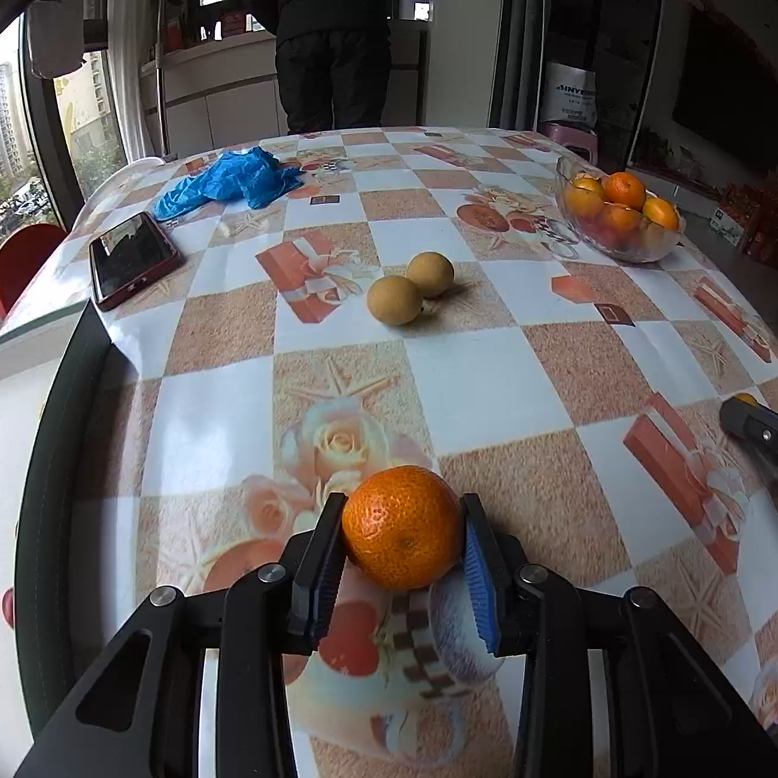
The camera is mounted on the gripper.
would the dimpled orange mandarin at (x=404, y=527) be more than 2.3 inches across
Answer yes or no. No
Report the depth value at the phone at (x=131, y=258). 8.6 inches
Is the checked tablecloth at (x=491, y=371) farther from the camera than the dimpled orange mandarin at (x=404, y=527), or is it the other way around? The checked tablecloth
